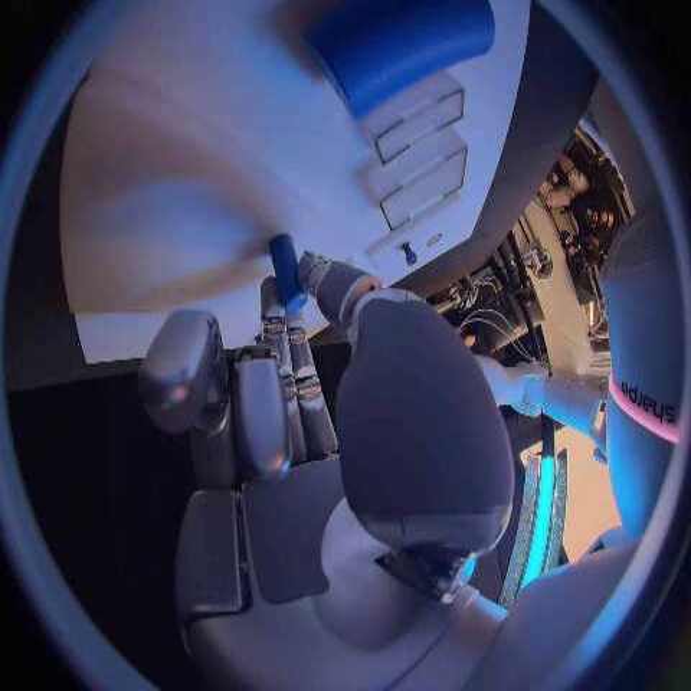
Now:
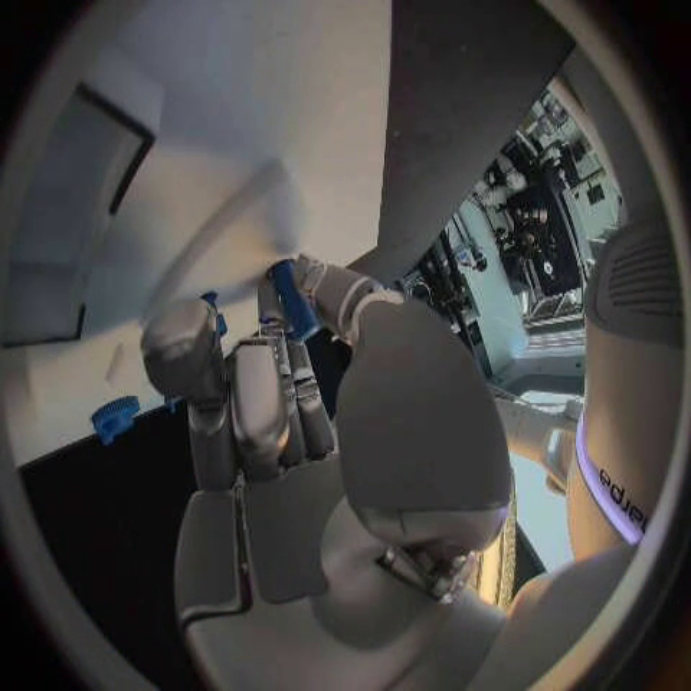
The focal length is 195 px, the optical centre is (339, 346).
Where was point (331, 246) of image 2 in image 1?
[452, 233]
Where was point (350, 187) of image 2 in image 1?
[472, 204]
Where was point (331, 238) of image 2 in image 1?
[455, 228]
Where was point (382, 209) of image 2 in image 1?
[479, 214]
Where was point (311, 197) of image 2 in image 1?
[458, 207]
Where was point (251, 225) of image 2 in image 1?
[439, 214]
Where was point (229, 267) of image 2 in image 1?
[422, 231]
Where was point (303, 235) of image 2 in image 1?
[447, 224]
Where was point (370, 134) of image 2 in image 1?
[485, 184]
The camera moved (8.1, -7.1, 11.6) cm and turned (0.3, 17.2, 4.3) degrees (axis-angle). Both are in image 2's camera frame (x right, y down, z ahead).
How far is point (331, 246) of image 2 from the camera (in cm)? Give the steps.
In image 1: (452, 233)
Lens distortion: too large to triangulate
Estimated depth: about 15.1 cm
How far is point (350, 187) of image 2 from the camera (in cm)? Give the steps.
In image 1: (472, 204)
Lens distortion: too large to triangulate
Estimated depth: about 9.7 cm
